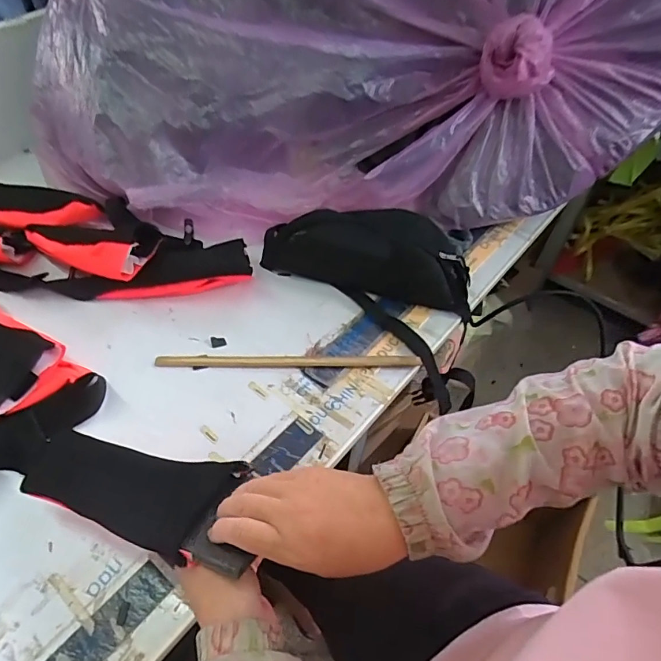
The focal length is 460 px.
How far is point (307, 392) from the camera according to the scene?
1.861 feet

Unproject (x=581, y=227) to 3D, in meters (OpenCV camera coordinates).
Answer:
(0.756, -0.307, 1.513)

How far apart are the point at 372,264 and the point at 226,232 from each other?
0.839 ft

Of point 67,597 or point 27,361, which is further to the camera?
point 27,361

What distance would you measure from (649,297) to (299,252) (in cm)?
133.8

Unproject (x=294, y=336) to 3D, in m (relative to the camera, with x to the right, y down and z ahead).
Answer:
(-0.051, 0.011, 0.628)

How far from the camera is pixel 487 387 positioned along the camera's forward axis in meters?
1.434

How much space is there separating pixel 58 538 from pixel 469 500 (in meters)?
0.407

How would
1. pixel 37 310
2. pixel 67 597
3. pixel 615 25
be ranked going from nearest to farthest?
pixel 67 597
pixel 37 310
pixel 615 25

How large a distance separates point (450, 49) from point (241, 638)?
757mm

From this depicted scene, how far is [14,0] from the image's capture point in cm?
160.3

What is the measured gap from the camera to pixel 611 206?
1552 millimetres

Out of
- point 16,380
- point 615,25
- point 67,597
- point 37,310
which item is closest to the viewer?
point 67,597

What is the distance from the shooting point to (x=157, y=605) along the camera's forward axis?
1.335ft

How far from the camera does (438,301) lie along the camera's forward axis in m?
0.658

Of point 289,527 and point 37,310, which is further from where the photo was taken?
point 37,310

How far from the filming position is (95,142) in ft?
2.093

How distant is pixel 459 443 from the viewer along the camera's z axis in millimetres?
348

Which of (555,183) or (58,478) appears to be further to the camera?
(555,183)

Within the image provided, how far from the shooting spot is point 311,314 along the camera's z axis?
650mm

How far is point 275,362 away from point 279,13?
49.9cm

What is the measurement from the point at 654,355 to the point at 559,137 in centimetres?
49.6

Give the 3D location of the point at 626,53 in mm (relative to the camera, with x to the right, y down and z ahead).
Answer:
(405, -380, 711)
